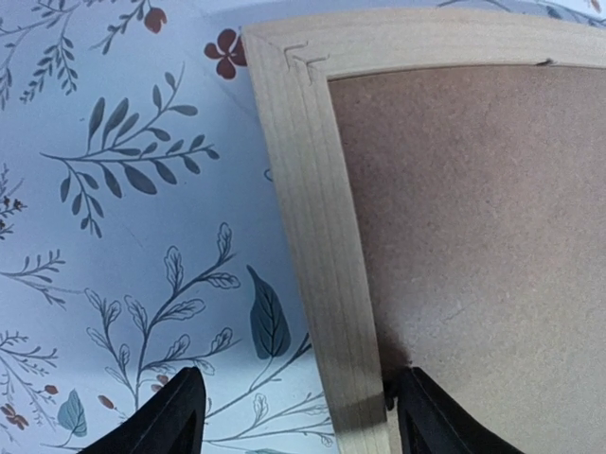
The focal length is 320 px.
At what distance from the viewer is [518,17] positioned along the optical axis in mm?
75

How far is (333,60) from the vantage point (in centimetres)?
7.3

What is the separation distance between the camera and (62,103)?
89mm

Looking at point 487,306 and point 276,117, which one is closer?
point 276,117

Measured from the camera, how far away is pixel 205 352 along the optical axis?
10.7 centimetres

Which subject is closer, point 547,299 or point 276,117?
point 276,117

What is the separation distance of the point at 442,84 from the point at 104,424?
0.613 ft

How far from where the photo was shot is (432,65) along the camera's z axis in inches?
3.03

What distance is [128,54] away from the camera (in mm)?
89

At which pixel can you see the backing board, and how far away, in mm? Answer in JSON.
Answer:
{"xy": [473, 236], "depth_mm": 90}

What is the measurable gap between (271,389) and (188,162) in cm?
8.7

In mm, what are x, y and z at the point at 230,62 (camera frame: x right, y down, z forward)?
(-22, -52, 94)

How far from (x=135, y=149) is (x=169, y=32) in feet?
0.137

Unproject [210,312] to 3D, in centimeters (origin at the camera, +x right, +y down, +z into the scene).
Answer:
(-3.1, 3.1, 10.5)

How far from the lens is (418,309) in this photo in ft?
0.298

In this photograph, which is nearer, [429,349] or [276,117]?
[276,117]

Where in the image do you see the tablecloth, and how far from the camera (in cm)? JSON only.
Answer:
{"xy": [143, 236], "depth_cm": 9.9}

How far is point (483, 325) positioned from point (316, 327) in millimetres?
61

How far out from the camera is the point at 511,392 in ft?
0.339
